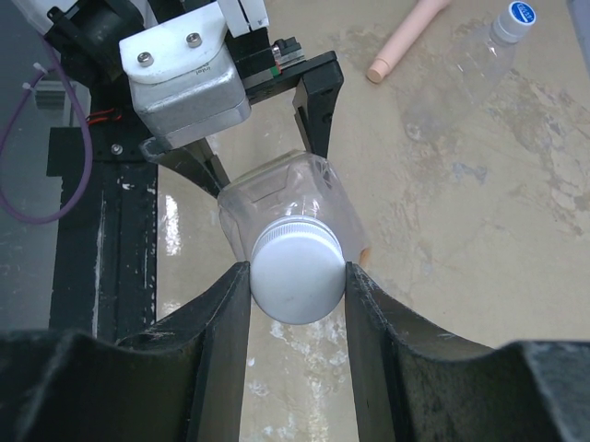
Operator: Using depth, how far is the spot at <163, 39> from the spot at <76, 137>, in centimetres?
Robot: 38.9
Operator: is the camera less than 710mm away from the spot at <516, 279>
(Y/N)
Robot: Y
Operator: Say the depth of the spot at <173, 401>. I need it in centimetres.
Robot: 5.7
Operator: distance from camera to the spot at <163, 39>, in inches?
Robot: 5.6
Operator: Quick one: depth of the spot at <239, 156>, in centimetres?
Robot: 48.7
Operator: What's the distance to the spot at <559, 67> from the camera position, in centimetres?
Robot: 61.1
